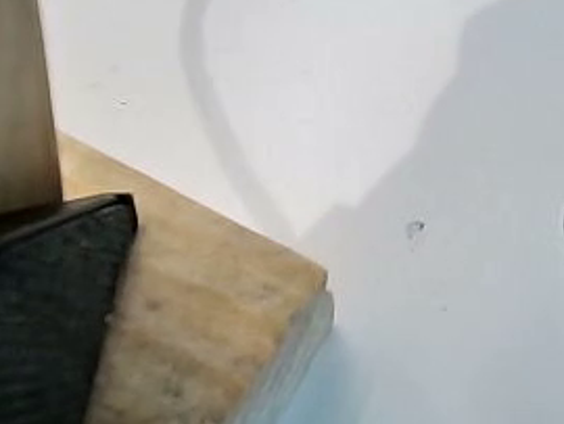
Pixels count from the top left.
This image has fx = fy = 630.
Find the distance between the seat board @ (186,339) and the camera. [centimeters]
~9.4 centimeters

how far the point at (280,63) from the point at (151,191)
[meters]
~0.062 meters

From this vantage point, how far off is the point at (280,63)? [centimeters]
~15.6 centimeters

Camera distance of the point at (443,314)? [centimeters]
~11.8 centimeters

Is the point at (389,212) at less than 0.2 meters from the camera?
yes

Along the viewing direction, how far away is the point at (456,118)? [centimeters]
~14.4 centimeters

